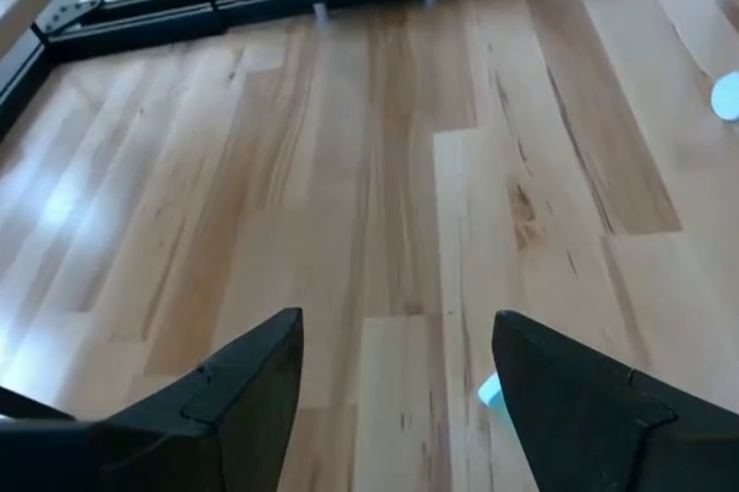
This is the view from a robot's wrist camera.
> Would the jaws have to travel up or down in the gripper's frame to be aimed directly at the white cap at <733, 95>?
up
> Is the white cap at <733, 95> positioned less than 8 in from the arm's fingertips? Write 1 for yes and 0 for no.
0
